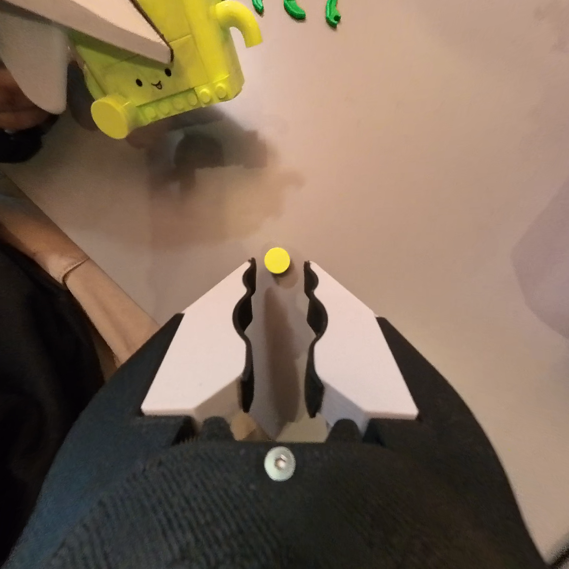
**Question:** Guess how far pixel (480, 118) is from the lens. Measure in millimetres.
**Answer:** Pixel (480, 118) sits about 159 mm away.

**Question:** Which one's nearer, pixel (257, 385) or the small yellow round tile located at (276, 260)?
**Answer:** The small yellow round tile located at (276, 260) is closer to the camera.

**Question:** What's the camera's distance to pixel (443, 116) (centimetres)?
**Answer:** 16.1 cm, roughly.

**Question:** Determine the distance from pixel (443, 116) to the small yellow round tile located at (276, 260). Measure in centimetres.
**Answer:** Just about 13.7 cm.

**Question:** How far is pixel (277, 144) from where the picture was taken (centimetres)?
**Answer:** That's 16.8 cm.

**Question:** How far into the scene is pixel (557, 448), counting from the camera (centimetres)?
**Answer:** 16.6 cm, roughly.

